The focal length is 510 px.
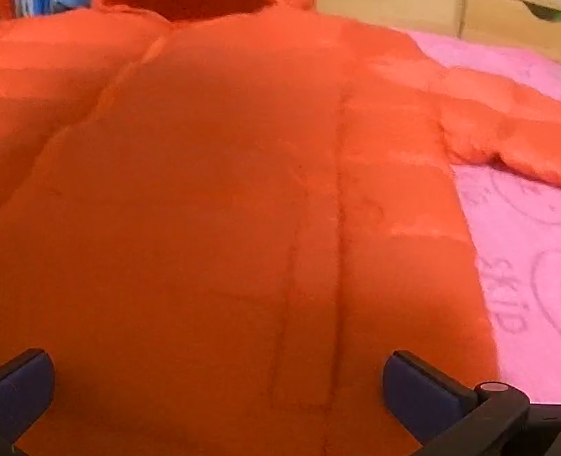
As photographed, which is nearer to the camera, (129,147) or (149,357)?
(149,357)

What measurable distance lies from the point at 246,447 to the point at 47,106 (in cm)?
26.6

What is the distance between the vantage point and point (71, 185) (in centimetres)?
23.3

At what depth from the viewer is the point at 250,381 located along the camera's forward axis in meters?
0.15

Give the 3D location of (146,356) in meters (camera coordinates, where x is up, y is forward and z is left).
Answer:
(-0.041, 0.158, 0.042)

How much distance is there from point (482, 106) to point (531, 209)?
8.9 centimetres

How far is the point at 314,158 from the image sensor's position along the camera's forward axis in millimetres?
264

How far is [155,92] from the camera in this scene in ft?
1.06

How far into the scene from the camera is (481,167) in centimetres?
32.1

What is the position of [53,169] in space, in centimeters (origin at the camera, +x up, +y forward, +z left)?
(3.0, 24.4, 11.5)

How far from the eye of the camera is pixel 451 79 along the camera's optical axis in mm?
366

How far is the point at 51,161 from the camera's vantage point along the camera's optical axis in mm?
250

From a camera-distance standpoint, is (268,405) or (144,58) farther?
(144,58)

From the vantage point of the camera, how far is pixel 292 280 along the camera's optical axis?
191 millimetres

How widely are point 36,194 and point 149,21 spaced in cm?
30.9

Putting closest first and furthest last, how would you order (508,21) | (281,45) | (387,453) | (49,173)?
1. (387,453)
2. (49,173)
3. (281,45)
4. (508,21)

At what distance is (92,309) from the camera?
0.562 ft

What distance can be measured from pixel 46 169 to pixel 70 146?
0.02 metres

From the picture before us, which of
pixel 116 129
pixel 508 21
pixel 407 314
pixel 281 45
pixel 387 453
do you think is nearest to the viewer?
pixel 387 453

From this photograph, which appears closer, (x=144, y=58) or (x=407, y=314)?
(x=407, y=314)

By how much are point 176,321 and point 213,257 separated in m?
0.04

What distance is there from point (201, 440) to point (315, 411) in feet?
0.12

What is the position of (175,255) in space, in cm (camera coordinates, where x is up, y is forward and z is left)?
(-1.1, 19.7, 4.0)
